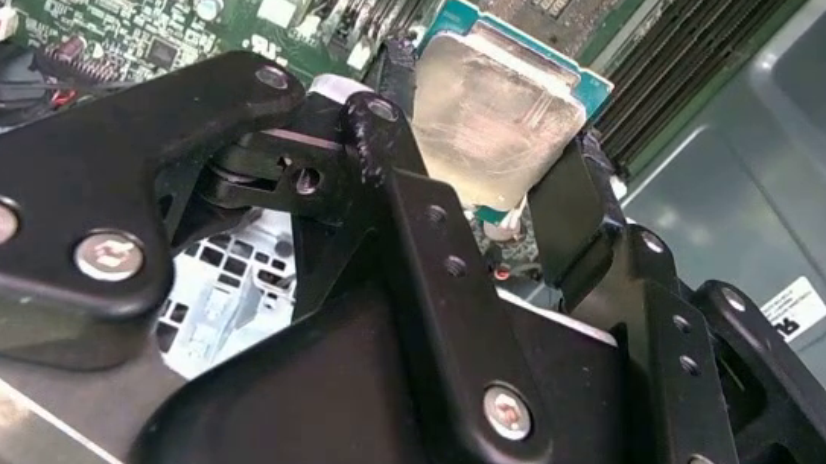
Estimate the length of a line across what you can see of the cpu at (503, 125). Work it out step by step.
Physical size ≈ 4.0 cm
Opposite edges: (416, 75), (557, 157)
Size in the image = √((557 − 416)² + (157 − 75)²) = 163 px
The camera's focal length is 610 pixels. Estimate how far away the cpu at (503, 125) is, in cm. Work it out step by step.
Distance = focal length × physical size / size in the image = 610 × 4.0 / 163 = 15.0 cm
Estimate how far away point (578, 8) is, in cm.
24.8
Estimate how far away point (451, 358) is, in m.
0.064
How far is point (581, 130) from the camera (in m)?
0.151
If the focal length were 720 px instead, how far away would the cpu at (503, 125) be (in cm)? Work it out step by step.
Distance = focal length × physical size / size in the image = 720 × 4.0 / 163 = 17.7 cm
